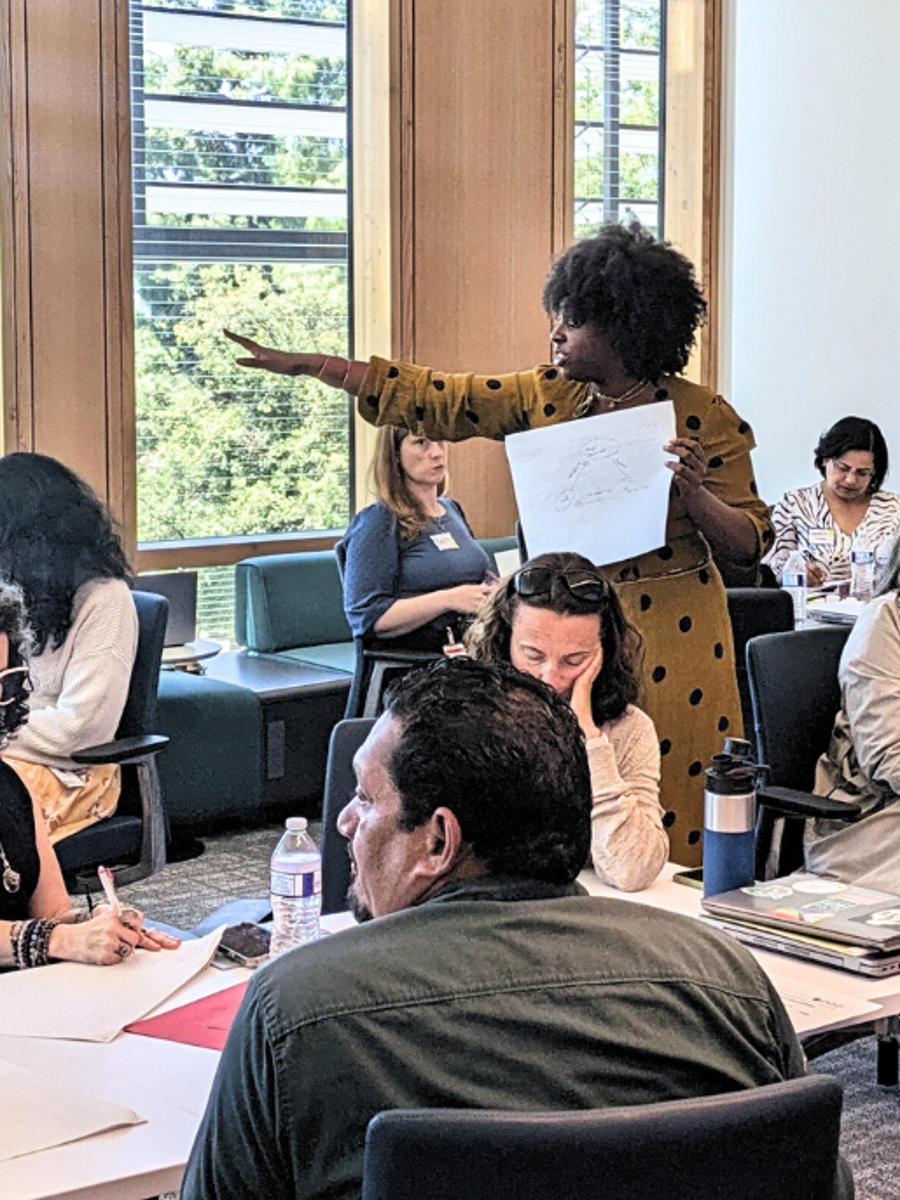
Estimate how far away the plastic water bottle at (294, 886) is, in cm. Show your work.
Endpoints: (296, 817), (294, 948)
Actual size ≈ 17.9 cm
Size in the image = √((296 − 294)² + (948 − 817)²) = 131 px
Focal length ≈ 2370 px
Distance = focal length × actual size / size in the image = 2370 × 17.9 / 131 = 323.8 cm
